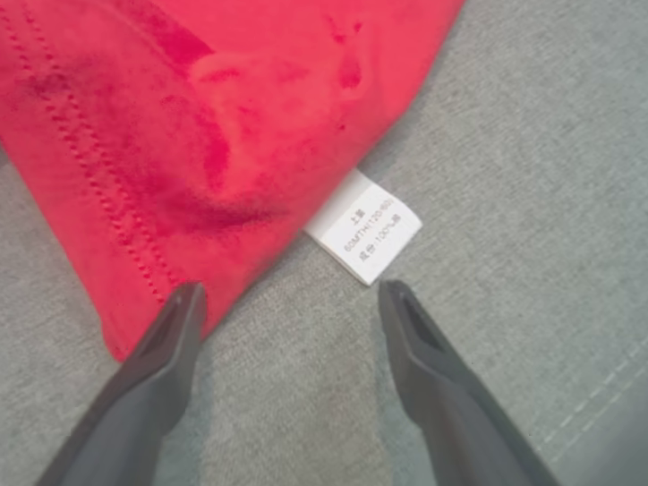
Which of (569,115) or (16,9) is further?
(569,115)

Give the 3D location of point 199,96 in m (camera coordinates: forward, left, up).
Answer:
(0.111, 0.032, 0.037)

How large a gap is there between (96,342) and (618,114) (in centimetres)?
17.7

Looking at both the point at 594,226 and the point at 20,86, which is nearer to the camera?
the point at 20,86

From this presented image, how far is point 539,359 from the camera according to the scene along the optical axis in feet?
0.407

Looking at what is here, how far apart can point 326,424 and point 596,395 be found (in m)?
0.076

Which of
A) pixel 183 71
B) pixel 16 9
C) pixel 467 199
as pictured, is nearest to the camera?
pixel 16 9

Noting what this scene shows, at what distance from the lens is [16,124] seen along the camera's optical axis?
90mm

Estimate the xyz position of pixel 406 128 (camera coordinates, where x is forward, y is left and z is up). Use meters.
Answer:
(0.138, -0.025, 0.035)

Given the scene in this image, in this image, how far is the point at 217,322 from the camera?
4.28 inches

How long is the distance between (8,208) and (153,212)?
0.044 meters

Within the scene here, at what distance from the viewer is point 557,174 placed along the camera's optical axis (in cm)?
14.2

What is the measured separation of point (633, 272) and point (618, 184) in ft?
0.094

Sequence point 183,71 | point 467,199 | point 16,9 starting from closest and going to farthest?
1. point 16,9
2. point 183,71
3. point 467,199

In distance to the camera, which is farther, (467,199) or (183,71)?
(467,199)

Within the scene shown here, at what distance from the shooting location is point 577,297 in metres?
0.132

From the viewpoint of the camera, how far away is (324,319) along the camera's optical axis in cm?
11.4

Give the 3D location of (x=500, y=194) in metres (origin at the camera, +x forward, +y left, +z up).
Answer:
(0.136, -0.052, 0.014)

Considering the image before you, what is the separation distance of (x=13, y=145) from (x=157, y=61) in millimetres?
37

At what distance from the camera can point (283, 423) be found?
0.105m

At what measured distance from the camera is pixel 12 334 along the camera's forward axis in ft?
0.329

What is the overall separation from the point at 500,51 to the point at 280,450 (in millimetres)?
145

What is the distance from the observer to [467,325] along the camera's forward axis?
0.122m
